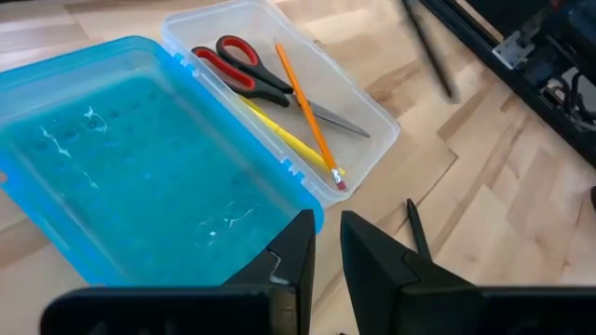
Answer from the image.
I'd like the distance from the camera to the spot at pixel (186, 256).
Along the camera's viewing axis, the spot at pixel (186, 256) is 22.5 cm out.
How far back from the spot at pixel (88, 144) is the spot at pixel (382, 161) along the optical axis?
Subtracting the depth of the spot at pixel (88, 144) from that of the spot at pixel (382, 161) gives 12.5 cm.
Depth reading at the spot at pixel (206, 32)?
The camera's distance to the spot at pixel (206, 32) comes out to 32.0 cm.
Not the pixel distance, the real one: how far is the spot at pixel (390, 124) from the spot at pixel (206, 32)?
The spot at pixel (206, 32) lies at a distance from the spot at pixel (390, 124) of about 22.1 cm.
Camera-to-spot at pixel (369, 155) range?
From where the picture was taken, the spot at pixel (369, 155) is about 35.2 cm away.
